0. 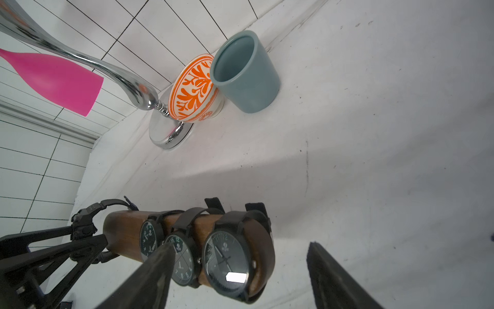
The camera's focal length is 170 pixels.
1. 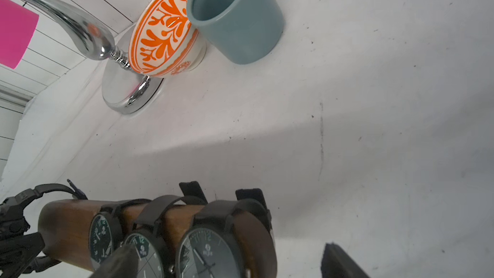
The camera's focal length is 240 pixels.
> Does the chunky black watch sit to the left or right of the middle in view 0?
left
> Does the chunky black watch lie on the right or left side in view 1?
left
